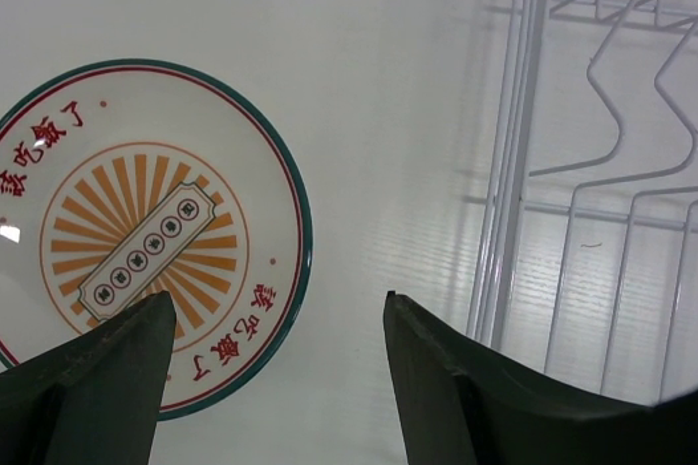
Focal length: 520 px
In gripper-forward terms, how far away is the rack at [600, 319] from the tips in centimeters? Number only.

7.1

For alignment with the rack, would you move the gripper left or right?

right

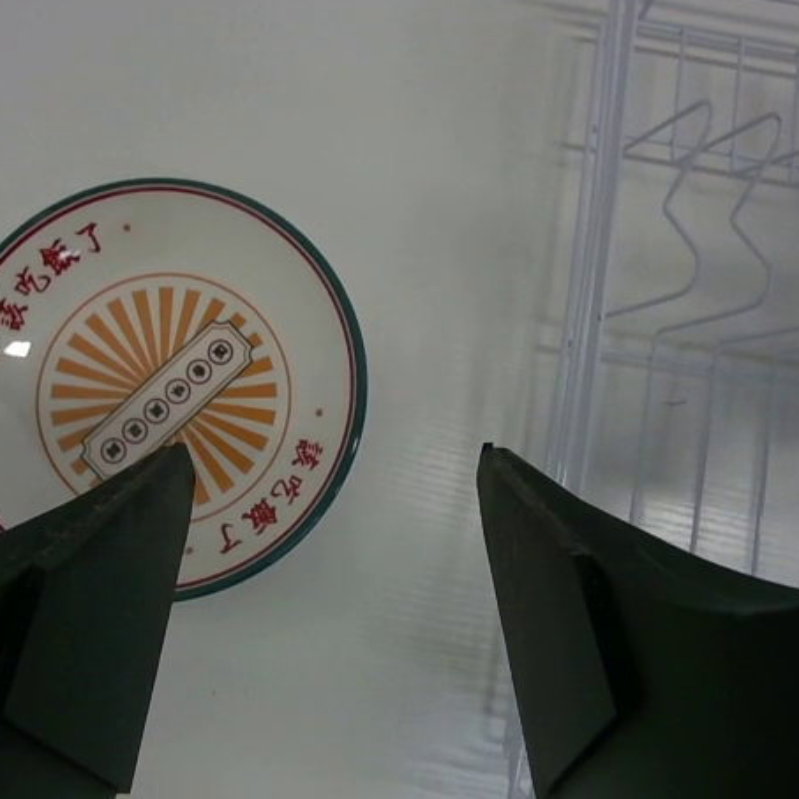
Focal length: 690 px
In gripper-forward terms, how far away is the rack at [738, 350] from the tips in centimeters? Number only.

15.5

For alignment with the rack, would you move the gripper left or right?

right

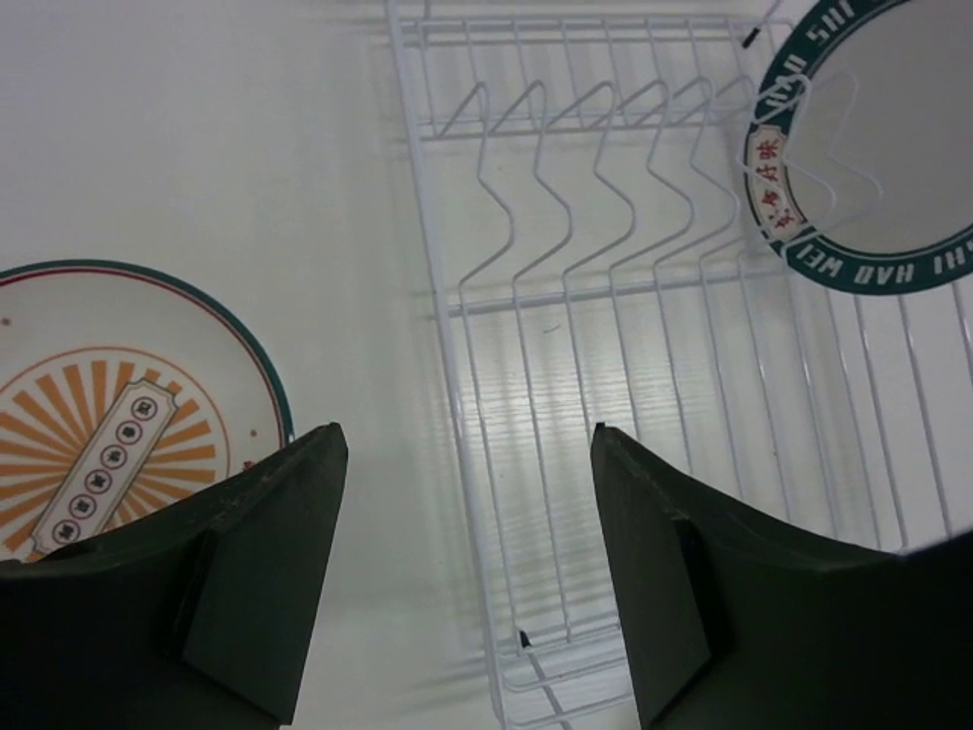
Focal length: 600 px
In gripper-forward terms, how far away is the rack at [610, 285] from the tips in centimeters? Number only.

19.9

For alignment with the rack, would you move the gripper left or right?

right

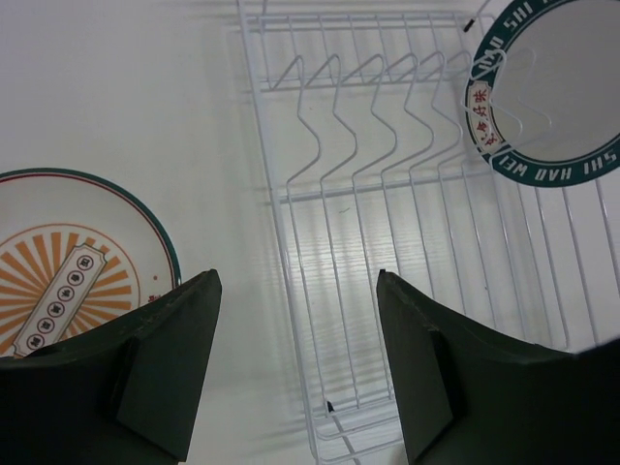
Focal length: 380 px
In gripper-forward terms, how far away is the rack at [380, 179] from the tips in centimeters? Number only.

20.5

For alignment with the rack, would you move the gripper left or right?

right

